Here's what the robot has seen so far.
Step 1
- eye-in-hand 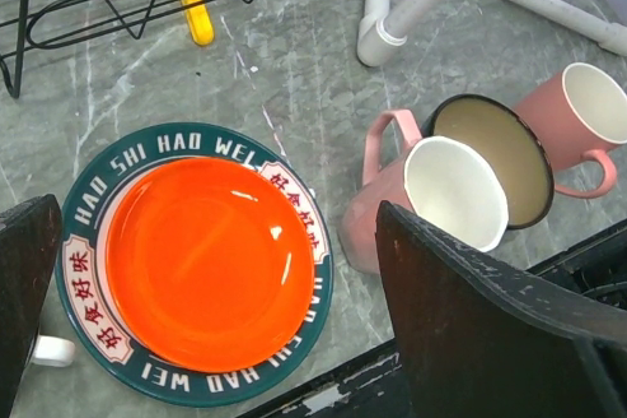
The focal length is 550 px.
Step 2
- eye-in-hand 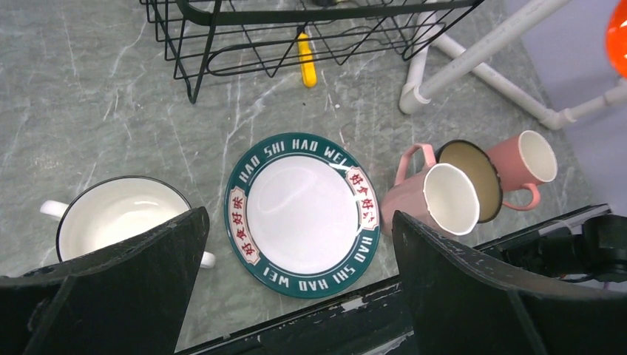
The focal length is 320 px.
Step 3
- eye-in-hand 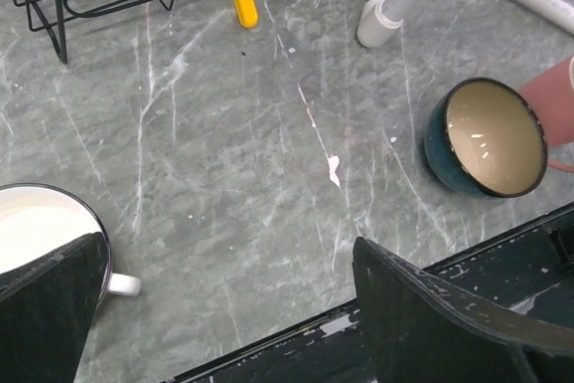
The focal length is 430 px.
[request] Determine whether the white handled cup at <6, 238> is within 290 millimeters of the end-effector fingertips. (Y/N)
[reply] Y
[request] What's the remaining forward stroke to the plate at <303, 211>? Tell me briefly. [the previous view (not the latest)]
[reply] Looks like 139 millimeters.
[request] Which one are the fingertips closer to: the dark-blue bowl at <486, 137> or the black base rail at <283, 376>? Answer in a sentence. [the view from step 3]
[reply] Closer one's the black base rail.
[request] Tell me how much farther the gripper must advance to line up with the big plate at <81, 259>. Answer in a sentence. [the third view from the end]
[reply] It's 90 millimeters.
